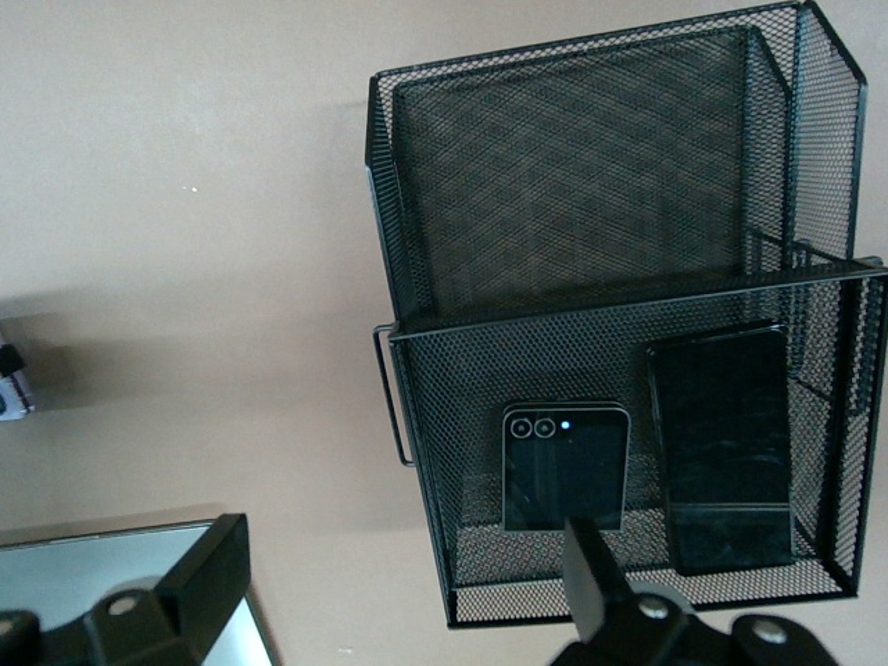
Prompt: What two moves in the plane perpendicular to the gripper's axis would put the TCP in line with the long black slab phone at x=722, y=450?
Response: The in-plane displacement from the gripper axis to the long black slab phone at x=722, y=450 amounts to 6.6 inches right and 0.8 inches down.

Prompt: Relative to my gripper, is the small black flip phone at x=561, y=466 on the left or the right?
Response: Compared with the jaws, the small black flip phone at x=561, y=466 is off to the right.

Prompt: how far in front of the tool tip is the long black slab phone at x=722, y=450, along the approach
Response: The axial distance from the jaws to the long black slab phone at x=722, y=450 is 5.3 inches.

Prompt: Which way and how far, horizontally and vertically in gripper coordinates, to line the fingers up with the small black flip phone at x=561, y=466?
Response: The alignment correction needed for the small black flip phone at x=561, y=466 in the end effector's frame is 3.1 inches right and 1.3 inches down.

